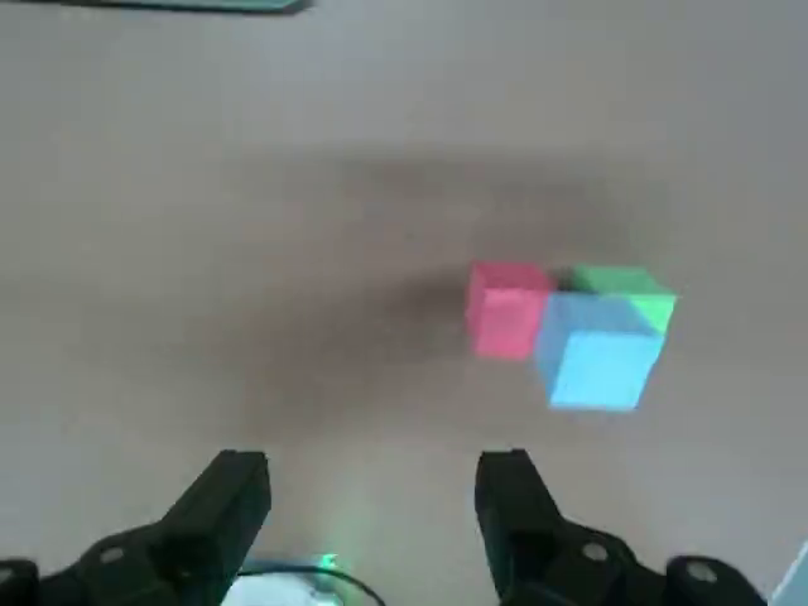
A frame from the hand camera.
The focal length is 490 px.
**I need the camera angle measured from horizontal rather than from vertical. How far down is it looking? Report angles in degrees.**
65

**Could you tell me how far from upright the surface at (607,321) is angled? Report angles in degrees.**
2

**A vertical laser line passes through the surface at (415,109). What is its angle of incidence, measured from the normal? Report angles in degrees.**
0

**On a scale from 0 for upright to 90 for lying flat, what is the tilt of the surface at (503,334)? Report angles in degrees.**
88

